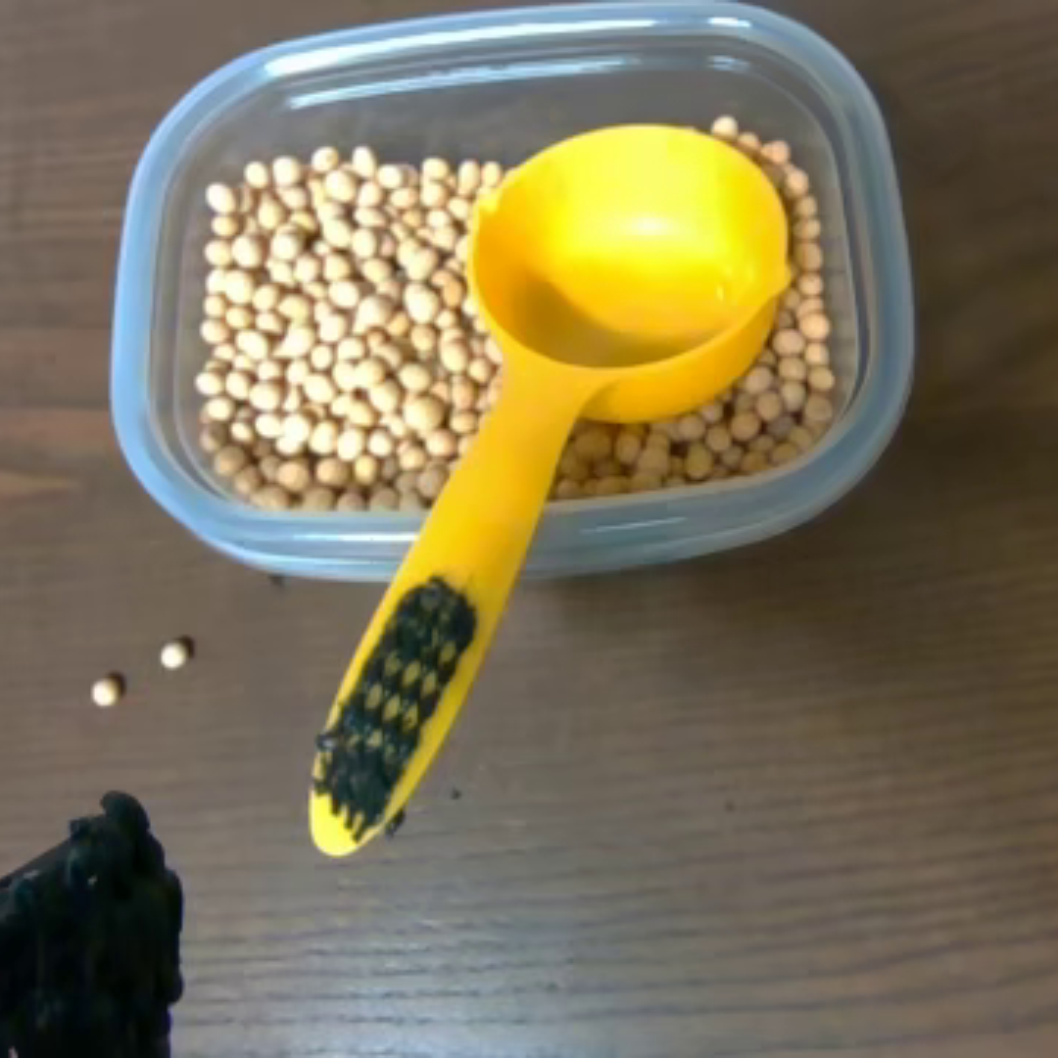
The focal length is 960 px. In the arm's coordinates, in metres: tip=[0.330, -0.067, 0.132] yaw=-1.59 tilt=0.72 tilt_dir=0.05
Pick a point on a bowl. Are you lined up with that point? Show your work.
Bowl: at (459, 86)
Spot straight below the gripper: (647, 836)
Error right in the image ≈ -0.040 m
Error up in the image ≈ 0.160 m
Image right, in the arm's axes = (cos(yaw), sin(yaw)) = (cos(-1.59), sin(-1.59)) = (-0.019, -1.000)
Image up, in the arm's axes = (-sin(yaw), cos(yaw)) = (1.000, -0.019)
Move = error right · image right + error up · image up = -0.040 · (-0.019, -1.000) + 0.160 · (1.000, -0.019) = (0.161, 0.037) m
New position = tip + move = (0.330, -0.067) + (0.161, 0.037) = (0.491, -0.030) m
Distance to move = √(0.161² + 0.037²) = 0.165 m
Lined up (within 0.02 m)? 0.165 ≥ 0.02, so no
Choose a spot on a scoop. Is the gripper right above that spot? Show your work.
Scoop: at (630, 236)
Spot straight below the gripper: (647, 836)
Error right in the image ≈ -0.002 m
Error up in the image ≈ 0.130 m
Image right, in the arm's axes = (cos(yaw), sin(yaw)) = (cos(-1.59), sin(-1.59)) = (-0.019, -1.000)
Image up, in the arm's axes = (-sin(yaw), cos(yaw)) = (1.000, -0.019)
Move = error right · image right + error up · image up = -0.002 · (-0.019, -1.000) + 0.130 · (1.000, -0.019) = (0.130, 0.000) m
New position = tip + move = (0.330, -0.067) + (0.130, 0.000) = (0.460, -0.067) m
Distance to move = √(0.130² + 0.000²) = 0.130 m
Lined up (within 0.02 m)? 0.130 ≥ 0.02, so no
